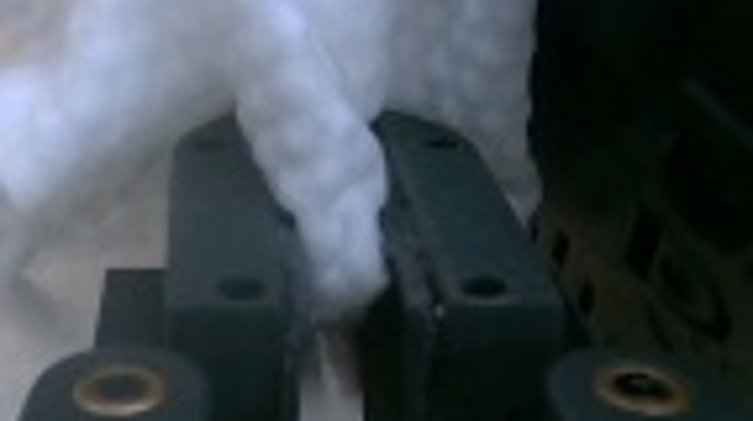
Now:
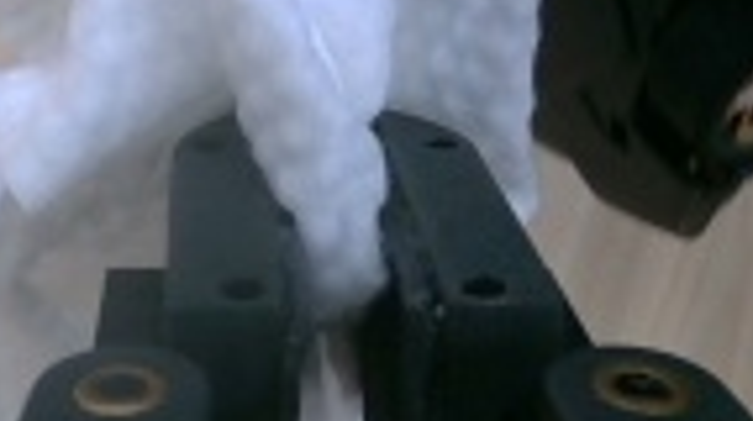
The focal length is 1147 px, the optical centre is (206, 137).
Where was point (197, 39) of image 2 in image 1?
moved
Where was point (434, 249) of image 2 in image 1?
on the gripper
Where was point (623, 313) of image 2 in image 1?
out of view
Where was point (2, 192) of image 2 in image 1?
moved
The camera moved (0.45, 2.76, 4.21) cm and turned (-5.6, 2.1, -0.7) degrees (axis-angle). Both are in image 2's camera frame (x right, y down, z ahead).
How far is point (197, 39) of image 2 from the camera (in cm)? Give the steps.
Same point in image 1: it moved, so can't triangulate
Depth by eye ≈ 9.7 cm
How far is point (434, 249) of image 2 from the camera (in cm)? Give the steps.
Same point in image 1: it moves with the camera, so can't triangulate
Depth by eye ≈ 8.0 cm
